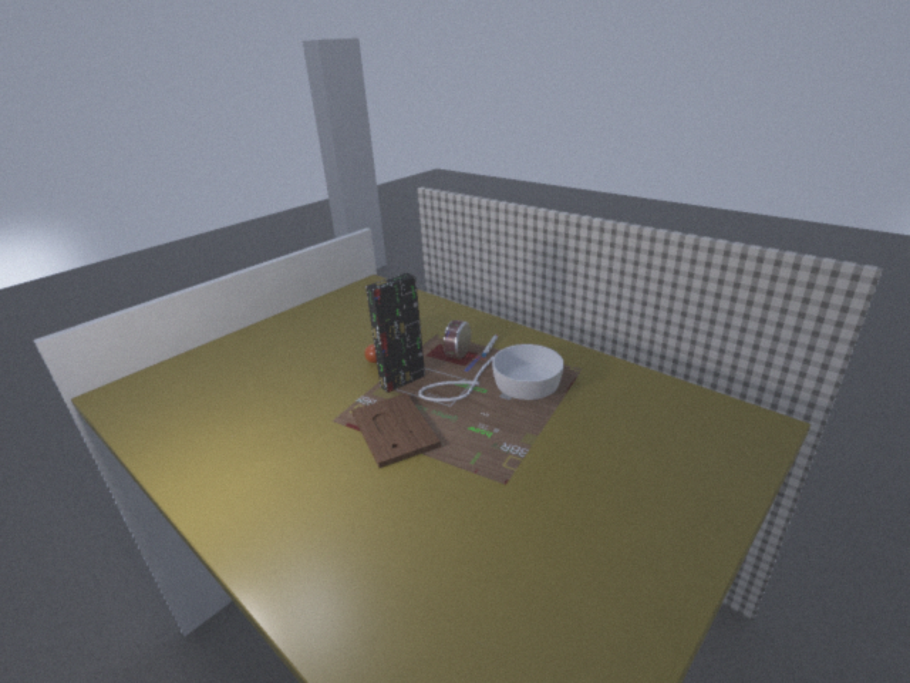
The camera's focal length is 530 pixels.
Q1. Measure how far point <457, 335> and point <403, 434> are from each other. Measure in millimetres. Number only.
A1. 281

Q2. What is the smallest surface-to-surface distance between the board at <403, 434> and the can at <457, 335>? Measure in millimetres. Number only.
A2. 147

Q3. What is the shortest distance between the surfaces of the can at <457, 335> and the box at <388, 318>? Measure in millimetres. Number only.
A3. 62

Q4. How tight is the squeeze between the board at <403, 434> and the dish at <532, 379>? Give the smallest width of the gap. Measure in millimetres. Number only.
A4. 172

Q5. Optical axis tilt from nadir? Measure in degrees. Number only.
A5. 61

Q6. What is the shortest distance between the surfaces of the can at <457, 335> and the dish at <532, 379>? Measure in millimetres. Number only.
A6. 89

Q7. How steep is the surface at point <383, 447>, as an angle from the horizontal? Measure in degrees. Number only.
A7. 0

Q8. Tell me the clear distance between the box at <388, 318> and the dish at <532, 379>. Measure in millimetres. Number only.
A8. 146

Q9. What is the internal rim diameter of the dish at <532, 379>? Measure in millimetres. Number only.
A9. 138

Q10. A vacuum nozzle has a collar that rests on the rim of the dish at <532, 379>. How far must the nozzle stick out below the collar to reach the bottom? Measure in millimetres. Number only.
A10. 44

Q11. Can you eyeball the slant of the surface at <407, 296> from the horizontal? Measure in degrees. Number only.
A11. 90

